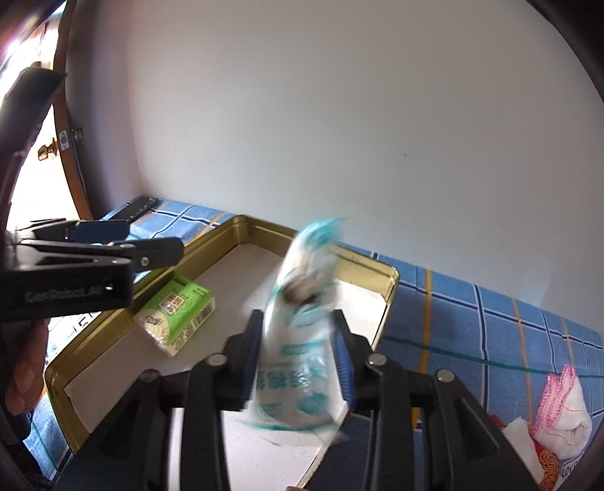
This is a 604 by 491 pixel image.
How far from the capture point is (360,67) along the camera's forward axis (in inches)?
6.85

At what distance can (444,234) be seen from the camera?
24.1 cm

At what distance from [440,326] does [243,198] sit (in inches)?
12.48

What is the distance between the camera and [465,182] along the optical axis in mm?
196

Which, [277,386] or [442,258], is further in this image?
[442,258]

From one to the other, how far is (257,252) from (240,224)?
0.040 m

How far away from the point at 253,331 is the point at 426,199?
0.780 ft

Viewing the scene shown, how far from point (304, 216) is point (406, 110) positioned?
193 millimetres

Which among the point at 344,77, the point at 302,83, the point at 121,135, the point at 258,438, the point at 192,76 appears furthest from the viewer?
the point at 121,135

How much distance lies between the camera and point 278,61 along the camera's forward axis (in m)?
0.200

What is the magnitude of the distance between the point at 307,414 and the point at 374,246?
0.821ft

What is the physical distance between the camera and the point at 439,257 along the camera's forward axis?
259 millimetres

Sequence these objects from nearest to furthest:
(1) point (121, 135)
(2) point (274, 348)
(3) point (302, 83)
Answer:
(2) point (274, 348) → (3) point (302, 83) → (1) point (121, 135)

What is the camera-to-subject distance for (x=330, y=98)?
210 mm

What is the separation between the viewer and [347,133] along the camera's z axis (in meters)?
0.228

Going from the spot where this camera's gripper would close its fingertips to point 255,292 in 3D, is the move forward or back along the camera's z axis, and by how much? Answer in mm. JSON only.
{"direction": "forward", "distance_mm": 103}

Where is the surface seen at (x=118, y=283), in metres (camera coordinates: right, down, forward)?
(-0.069, 0.010, 0.070)

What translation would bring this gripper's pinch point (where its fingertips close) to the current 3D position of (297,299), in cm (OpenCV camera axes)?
(0.0, -1.9, -3.4)

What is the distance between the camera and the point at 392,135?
207 millimetres

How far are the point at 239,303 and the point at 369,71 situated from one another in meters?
0.278

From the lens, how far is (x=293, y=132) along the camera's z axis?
0.252 meters

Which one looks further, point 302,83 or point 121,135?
point 121,135

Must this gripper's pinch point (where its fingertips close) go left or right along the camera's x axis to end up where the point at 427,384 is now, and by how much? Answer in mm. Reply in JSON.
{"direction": "right", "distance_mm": 47}

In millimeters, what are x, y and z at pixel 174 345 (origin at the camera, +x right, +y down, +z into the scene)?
(-99, 72, 163)

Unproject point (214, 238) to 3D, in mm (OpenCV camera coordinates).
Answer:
(-90, -23, 247)

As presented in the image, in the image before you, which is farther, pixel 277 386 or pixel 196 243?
pixel 196 243

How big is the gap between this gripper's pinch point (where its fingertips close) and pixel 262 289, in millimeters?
112
